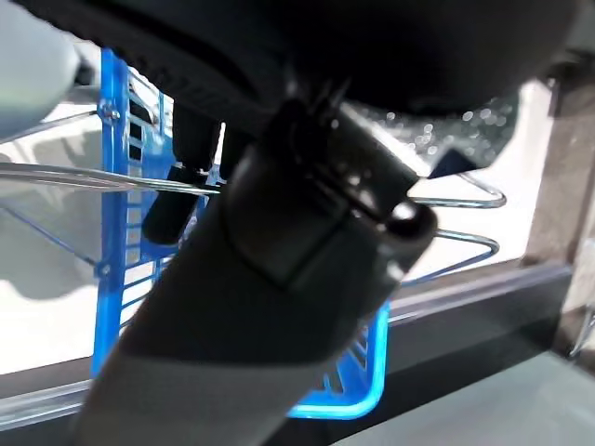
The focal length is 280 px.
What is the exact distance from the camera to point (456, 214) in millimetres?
794

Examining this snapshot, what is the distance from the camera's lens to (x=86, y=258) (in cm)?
50.6

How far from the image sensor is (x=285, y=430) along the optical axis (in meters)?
0.601

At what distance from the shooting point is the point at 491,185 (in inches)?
31.39

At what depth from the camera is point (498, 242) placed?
89.1cm

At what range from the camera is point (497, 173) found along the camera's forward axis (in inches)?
31.65

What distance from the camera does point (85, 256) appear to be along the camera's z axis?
0.505 metres

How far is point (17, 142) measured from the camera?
431 mm

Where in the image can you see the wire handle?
[75, 177]
